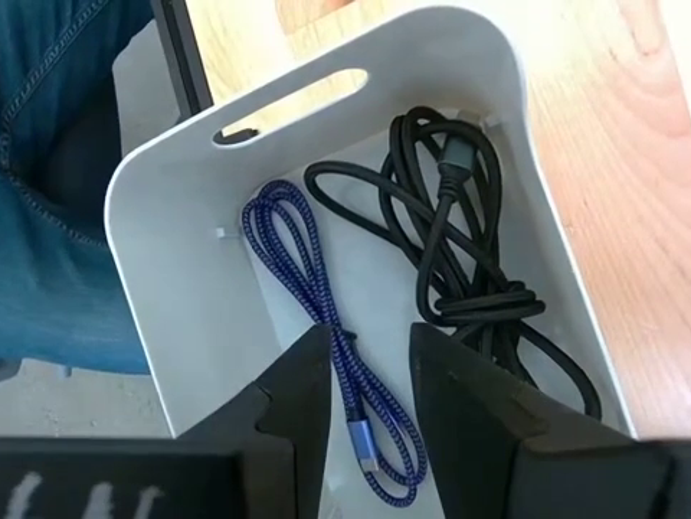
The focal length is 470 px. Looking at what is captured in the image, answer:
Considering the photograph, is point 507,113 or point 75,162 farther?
point 75,162

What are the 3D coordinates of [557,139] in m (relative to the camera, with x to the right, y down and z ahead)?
(0.082, -0.046, 0.183)

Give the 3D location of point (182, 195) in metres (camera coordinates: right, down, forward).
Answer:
(-0.062, -0.024, 0.173)

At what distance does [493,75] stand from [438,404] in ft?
0.323

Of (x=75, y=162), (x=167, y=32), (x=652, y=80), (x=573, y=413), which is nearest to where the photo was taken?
(x=573, y=413)

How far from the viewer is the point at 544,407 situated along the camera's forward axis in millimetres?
67

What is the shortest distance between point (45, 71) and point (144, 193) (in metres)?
0.530

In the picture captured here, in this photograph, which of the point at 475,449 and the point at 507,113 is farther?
the point at 507,113

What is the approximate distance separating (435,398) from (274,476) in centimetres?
4.6

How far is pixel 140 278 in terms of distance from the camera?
6.21 inches

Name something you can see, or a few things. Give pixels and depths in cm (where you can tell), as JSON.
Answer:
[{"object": "purple-blue cable", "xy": [314, 312]}, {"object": "white bin", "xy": [148, 216], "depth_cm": 16.4}]

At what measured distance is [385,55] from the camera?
5.40 inches

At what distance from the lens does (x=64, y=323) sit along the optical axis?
1.542 ft

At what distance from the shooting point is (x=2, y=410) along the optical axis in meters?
1.293

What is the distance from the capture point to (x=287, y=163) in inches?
7.81

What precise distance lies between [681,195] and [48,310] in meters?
0.532

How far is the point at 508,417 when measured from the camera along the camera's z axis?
6.4 centimetres

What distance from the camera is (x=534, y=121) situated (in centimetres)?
18.5
